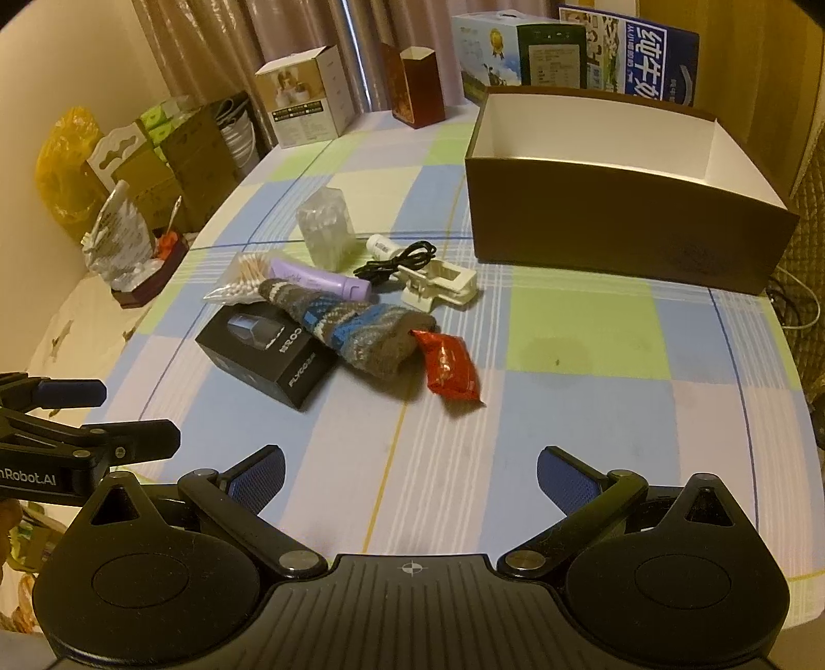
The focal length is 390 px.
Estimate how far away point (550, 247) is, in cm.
34.9
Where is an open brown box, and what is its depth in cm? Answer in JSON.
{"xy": [619, 216], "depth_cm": 29.5}
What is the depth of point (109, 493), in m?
0.063
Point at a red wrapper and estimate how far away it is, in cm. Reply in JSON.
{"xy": [448, 366], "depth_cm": 28.2}
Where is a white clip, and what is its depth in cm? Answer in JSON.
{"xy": [441, 291], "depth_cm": 35.6}
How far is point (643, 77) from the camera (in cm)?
41.3
